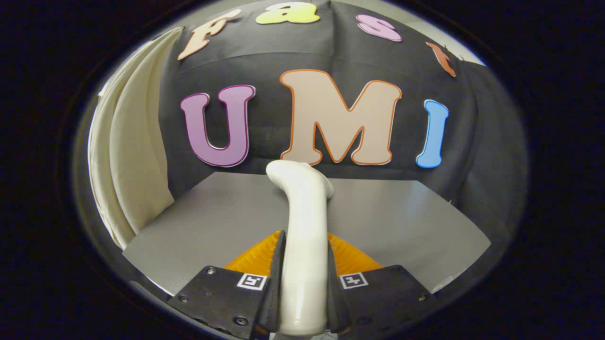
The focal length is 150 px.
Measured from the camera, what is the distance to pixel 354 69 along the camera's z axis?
1.047 ft

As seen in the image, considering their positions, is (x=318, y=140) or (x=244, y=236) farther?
(x=318, y=140)

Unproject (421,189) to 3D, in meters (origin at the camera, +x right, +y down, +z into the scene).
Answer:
(0.270, 0.036, 0.288)

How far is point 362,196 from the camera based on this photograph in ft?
0.855

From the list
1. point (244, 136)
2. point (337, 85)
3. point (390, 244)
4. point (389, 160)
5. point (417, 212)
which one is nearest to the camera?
point (390, 244)

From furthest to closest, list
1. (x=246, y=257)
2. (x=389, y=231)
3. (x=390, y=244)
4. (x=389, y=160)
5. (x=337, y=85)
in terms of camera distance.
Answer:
1. (x=389, y=160)
2. (x=337, y=85)
3. (x=389, y=231)
4. (x=390, y=244)
5. (x=246, y=257)

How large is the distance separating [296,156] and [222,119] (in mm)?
258

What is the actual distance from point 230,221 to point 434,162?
66.1cm

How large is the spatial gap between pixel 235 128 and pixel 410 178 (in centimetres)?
61.9

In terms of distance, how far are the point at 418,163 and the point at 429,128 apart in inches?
6.14

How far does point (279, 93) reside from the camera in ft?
1.155

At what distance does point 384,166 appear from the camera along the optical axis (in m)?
0.457

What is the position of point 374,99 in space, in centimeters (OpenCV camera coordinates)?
(19.1, -24.9, 35.8)

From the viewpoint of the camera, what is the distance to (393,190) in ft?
0.935

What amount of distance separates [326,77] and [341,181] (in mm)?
316

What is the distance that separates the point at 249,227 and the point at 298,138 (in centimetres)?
30.6

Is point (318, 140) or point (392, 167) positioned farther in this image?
point (392, 167)

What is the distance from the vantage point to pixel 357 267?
3.24 inches

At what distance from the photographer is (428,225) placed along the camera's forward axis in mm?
170

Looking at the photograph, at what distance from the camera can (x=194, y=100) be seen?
1.098 feet

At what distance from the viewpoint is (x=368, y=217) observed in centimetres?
19.9

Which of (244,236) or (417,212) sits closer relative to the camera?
(244,236)

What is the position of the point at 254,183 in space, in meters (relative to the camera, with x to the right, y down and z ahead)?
(-0.104, 0.017, 0.299)
